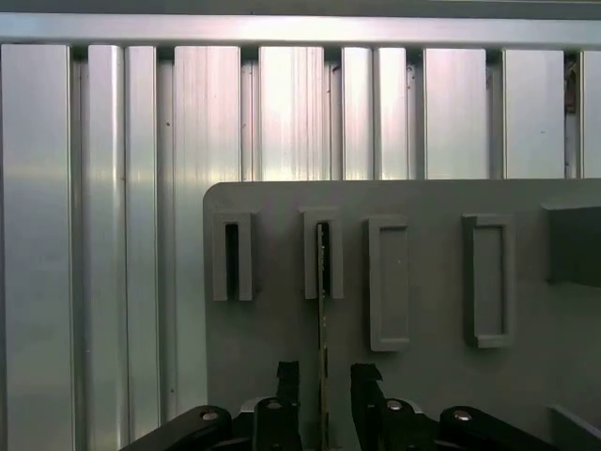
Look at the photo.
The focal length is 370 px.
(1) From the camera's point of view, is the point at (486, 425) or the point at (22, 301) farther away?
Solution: the point at (22, 301)
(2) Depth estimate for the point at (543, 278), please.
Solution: 17 cm
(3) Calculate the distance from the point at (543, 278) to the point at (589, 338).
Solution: 4 cm
